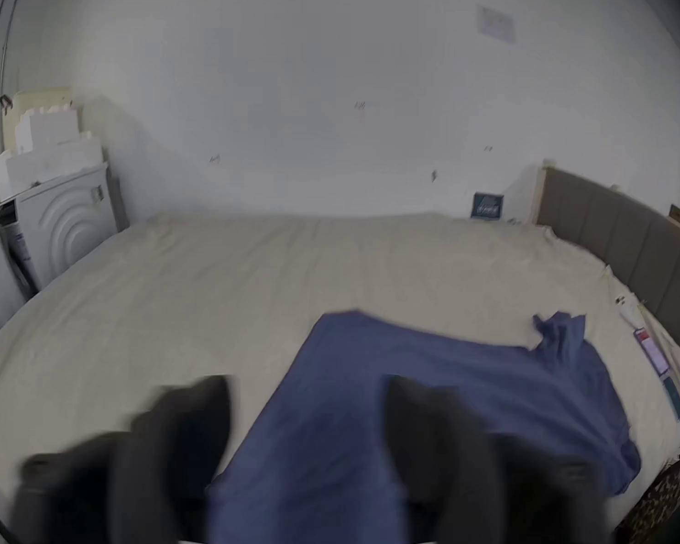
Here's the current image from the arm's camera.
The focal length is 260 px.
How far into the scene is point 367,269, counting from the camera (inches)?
26.0
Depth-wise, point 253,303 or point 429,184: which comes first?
point 253,303
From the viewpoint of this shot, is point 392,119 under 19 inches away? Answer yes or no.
No
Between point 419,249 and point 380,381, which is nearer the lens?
point 380,381
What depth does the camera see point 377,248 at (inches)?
30.7
